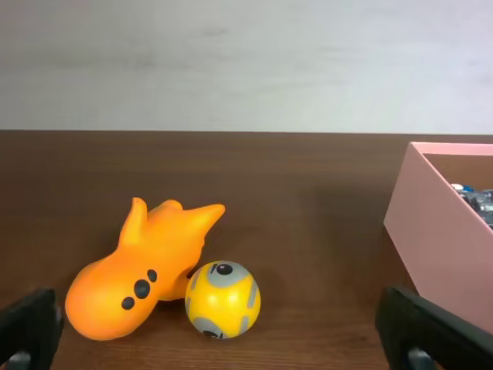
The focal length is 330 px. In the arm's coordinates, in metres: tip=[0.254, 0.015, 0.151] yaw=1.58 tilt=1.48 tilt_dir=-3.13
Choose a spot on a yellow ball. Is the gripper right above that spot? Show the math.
Yellow ball: at (222, 298)
Going straight down, the gripper lands: below the picture
Offset right in the picture ≈ 0.000 m
Offset up in the picture ≈ 0.095 m
Picture right, in the arm's axes = (cos(yaw), sin(yaw)) = (cos(1.58), sin(1.58)) = (-0.009, 1.000)
Picture up, in the arm's axes = (-sin(yaw), cos(yaw)) = (-1.000, -0.009)
Move = offset right · picture right + offset up · picture up = 0.000 · (-0.009, 1.000) + 0.095 · (-1.000, -0.009) = (-0.095, -0.001) m
Target = tip + move = (0.254, 0.015) + (-0.095, -0.001) = (0.159, 0.014) m
Distance to move = √((-0.095)² + (-0.001)²) = 0.095 m
Lined up (within 0.02 m)? 0.095 ≥ 0.02, so no
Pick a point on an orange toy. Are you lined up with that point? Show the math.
Orange toy: at (137, 278)
Going straight down, the gripper lands: below the picture
Offset right in the picture ≈ -0.064 m
Offset up in the picture ≈ 0.113 m
Picture right, in the arm's axes = (cos(yaw), sin(yaw)) = (cos(1.58), sin(1.58)) = (-0.009, 1.000)
Picture up, in the arm's axes = (-sin(yaw), cos(yaw)) = (-1.000, -0.009)
Move = offset right · picture right + offset up · picture up = -0.064 · (-0.009, 1.000) + 0.113 · (-1.000, -0.009) = (-0.112, -0.065) m
Target = tip + move = (0.254, 0.015) + (-0.112, -0.065) = (0.142, -0.050) m
Distance to move = √((-0.112)² + (-0.065)²) = 0.129 m
Lined up (within 0.02 m)? 0.129 ≥ 0.02, so no
